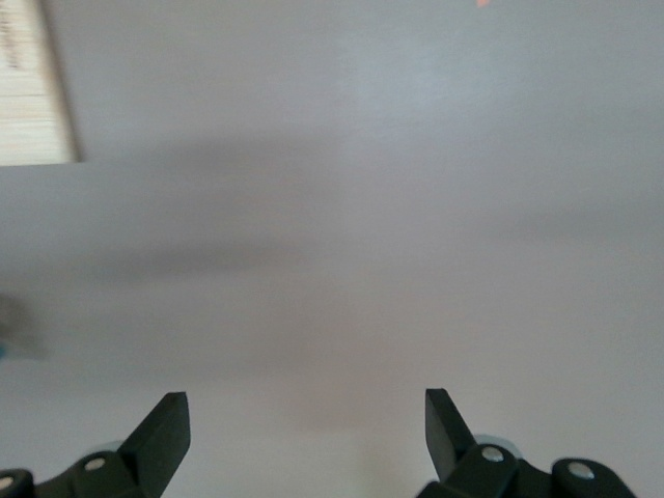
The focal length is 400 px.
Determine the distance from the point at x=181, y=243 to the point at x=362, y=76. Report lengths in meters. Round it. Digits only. 0.26
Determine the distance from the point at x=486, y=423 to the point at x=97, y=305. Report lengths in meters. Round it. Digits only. 0.51
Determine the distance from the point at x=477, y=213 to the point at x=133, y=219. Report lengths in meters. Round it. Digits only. 0.38
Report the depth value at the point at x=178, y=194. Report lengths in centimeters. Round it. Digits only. 42
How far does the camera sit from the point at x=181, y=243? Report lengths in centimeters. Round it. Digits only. 44
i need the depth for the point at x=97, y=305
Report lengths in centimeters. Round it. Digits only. 46
